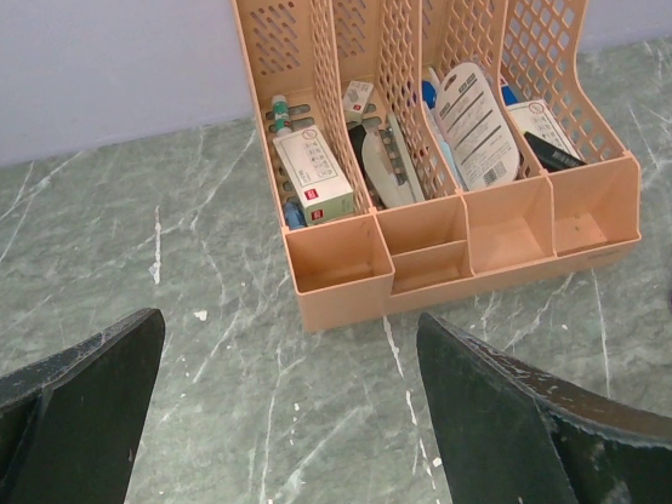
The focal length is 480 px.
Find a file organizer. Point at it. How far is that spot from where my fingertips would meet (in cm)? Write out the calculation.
Where the fingertips would meet: at (297, 323), depth ≈ 14.9 cm
File organizer: at (376, 9), depth ≈ 52.4 cm
Ahead = object depth − fingertip depth = 52.4 − 14.9 = 37.5 cm
Right of the fingertips ≈ 9.1 cm
Down from the fingertips ≈ -30.2 cm
Distance = √(ahead² + right² + down²) = √(37.5² + 9.1² + (-30.2)²) = 49.0 cm
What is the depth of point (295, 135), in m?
0.54
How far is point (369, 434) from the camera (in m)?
0.41
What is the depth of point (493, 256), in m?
0.46
